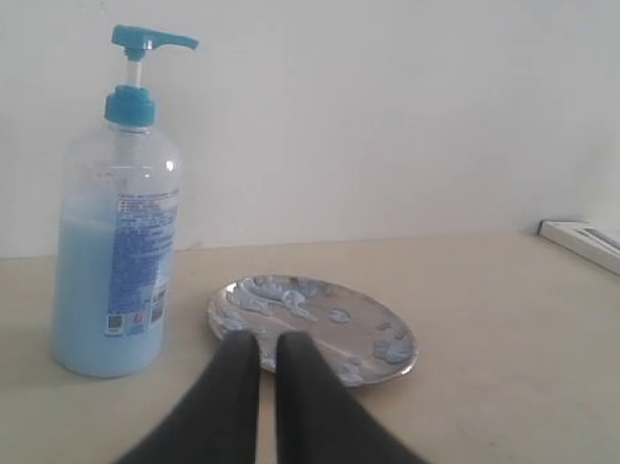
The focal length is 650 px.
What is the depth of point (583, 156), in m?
1.085
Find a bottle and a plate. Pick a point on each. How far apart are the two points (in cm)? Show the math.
Bottle: at (116, 271), depth ≈ 49.4 cm
Plate: at (317, 323), depth ≈ 64.8 cm
Gap across the image ≈ 17.4 cm
Depth gap = 64.8 − 49.4 = 15.4 cm
Distance = √(gap across the image² + depth gap²) = √(17.4² + 15.4²) = 23.2 cm
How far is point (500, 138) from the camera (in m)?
0.970
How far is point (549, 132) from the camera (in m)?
1.015
